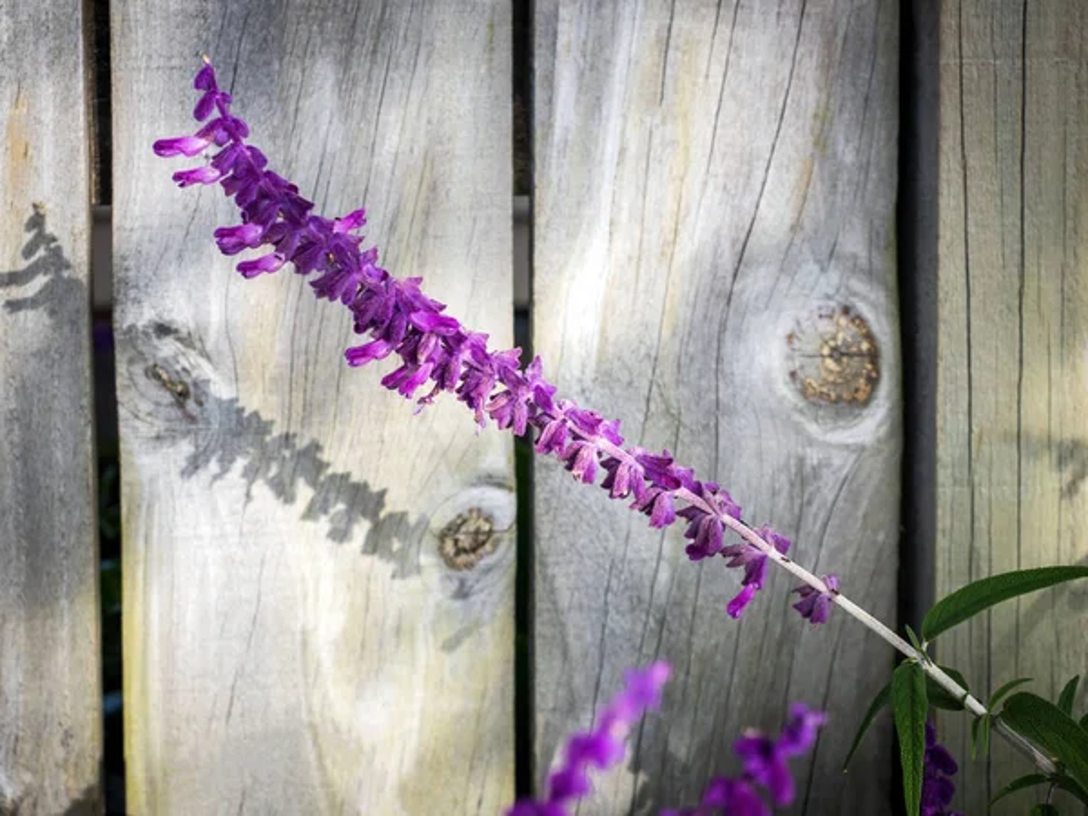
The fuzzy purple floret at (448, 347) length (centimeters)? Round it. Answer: 19 cm
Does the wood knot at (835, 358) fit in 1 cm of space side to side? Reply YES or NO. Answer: NO
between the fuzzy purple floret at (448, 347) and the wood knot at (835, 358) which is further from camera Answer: The wood knot
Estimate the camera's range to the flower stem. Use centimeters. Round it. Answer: 39 cm
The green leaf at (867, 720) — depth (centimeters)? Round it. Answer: 40 cm
